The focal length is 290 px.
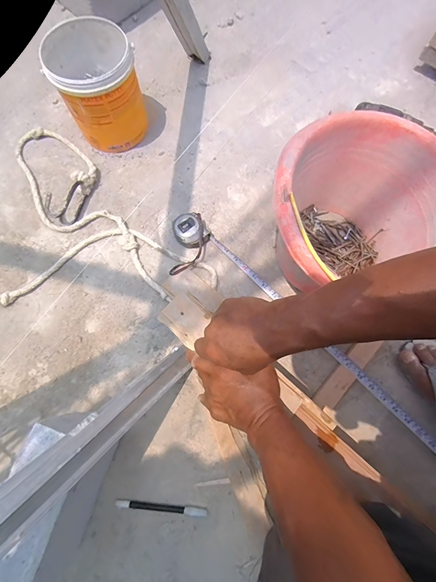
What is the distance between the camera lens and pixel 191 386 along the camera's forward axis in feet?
1.681

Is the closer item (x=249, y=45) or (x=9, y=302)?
(x=9, y=302)

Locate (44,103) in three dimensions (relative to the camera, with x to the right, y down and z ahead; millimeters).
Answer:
(-408, -439, 676)

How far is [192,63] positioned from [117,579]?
103.3 cm

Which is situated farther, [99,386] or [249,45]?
[249,45]

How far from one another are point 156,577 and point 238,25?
1.170 meters

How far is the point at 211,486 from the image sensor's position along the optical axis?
0.472 meters

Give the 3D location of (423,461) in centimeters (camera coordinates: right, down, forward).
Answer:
(34.9, 28.9, 48.9)

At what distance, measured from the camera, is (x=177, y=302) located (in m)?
0.415

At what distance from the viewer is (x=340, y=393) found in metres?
0.505

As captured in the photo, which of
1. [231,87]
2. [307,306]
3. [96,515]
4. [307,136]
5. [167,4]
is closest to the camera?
[307,306]

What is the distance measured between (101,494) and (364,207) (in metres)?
0.679

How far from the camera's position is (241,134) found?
25.51 inches

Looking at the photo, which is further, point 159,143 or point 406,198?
point 159,143

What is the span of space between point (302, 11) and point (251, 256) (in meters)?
0.700

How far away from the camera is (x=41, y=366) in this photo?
524mm

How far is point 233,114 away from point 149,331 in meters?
0.523

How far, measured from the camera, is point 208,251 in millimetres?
579

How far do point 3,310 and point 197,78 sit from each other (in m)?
0.667

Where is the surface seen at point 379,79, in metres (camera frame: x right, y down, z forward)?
(0.390, -0.512, 0.697)

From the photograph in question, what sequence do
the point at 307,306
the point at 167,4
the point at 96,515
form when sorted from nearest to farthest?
the point at 307,306 → the point at 96,515 → the point at 167,4

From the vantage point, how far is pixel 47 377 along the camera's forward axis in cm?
51.9

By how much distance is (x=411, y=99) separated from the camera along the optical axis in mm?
682
